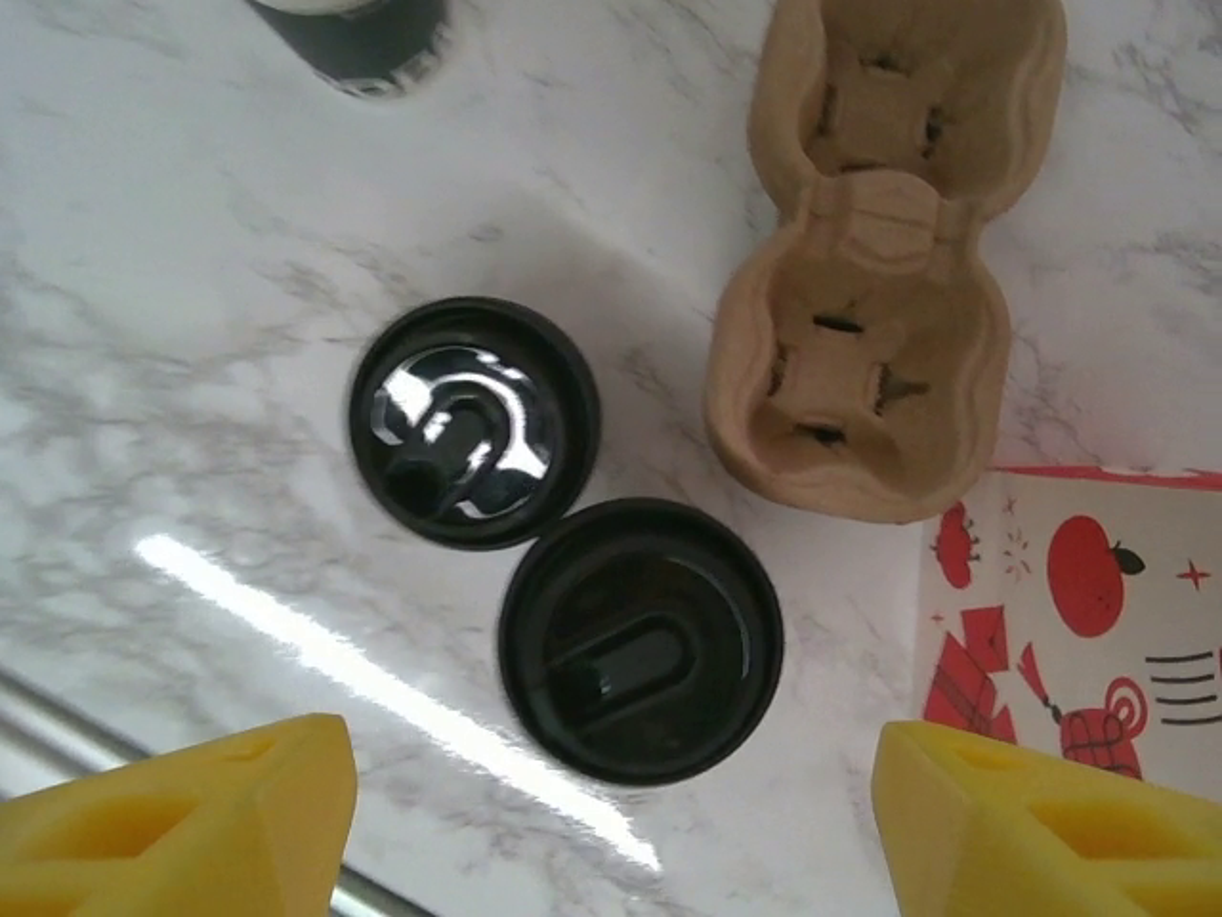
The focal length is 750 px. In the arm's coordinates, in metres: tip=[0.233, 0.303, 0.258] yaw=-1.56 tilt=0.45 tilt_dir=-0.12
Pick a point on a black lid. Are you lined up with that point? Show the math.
Black lid: pixel (642, 639)
Where the gripper would land: (589, 595)
Gap right in the picture: about 0.016 m
Gap up in the picture: about -0.012 m
Picture right, in the arm's axes = (cos(yaw), sin(yaw)) = (cos(-1.56), sin(-1.56)) = (0.011, -1.000)
Picture up, in the arm's axes = (-sin(yaw), cos(yaw)) = (1.000, 0.011)
Move = gap right * picture right + gap up * picture up = 0.016 * (0.011, -1.000) + (-0.012) * (1.000, 0.011) = (-0.012, -0.016) m
Target = tip + move = (0.233, 0.303) + (-0.012, -0.016) = (0.221, 0.287) m
Length of the move = sqrt((-0.012)^2 + (-0.016)^2) = 0.02000 m
Lined up (within 0.02 m)? 0.02000 >= 0.02, so no
